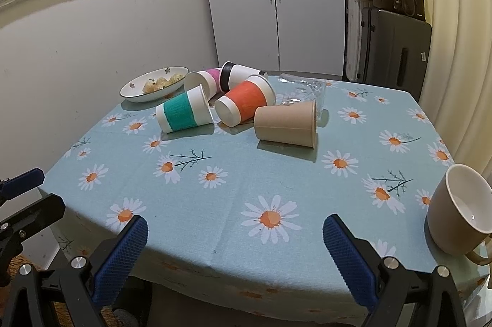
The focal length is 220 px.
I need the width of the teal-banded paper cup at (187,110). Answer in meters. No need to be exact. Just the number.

0.06

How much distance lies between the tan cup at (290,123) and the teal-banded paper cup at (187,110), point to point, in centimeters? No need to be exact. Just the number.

17

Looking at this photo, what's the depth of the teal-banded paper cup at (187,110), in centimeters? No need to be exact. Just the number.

35

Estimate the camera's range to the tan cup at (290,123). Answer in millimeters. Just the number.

286

